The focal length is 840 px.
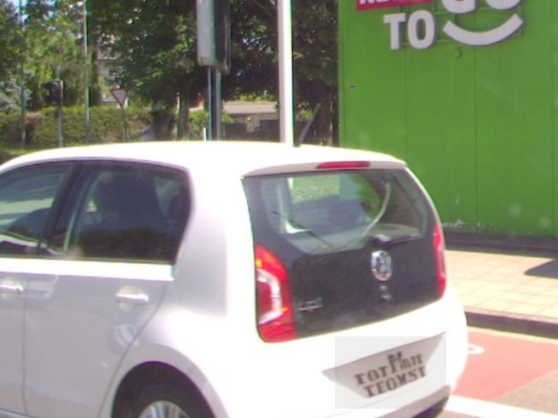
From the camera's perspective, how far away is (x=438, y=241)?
162 inches

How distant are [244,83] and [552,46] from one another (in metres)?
20.1

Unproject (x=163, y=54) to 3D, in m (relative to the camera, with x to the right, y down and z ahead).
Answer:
(-3.13, -4.22, 24.87)

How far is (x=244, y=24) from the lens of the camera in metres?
26.8

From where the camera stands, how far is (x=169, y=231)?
353 cm

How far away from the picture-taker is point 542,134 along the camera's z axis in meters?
9.65

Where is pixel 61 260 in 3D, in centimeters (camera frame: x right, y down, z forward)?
(-91, 20, 404)

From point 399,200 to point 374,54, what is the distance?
24.4 ft

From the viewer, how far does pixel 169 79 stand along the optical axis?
80.4 ft

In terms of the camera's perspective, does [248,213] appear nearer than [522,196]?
Yes

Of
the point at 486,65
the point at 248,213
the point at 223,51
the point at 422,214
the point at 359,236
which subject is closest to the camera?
the point at 248,213

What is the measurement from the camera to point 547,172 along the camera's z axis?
9.64 m

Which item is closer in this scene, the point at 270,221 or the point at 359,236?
the point at 270,221

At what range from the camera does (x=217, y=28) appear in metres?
19.0

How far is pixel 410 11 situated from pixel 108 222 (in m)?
7.44

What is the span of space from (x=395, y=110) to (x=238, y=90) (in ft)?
59.9

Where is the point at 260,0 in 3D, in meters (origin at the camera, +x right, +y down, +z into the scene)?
(-0.56, -6.54, 27.84)

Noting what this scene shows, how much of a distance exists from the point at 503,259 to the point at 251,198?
19.7ft

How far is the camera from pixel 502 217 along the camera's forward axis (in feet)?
33.3

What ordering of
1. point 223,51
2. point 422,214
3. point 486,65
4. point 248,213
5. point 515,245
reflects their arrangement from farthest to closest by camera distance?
point 223,51 > point 486,65 > point 515,245 > point 422,214 > point 248,213

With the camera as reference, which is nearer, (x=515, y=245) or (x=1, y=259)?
(x=1, y=259)

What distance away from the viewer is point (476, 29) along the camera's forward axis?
10179 mm

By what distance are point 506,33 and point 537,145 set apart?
1371 mm
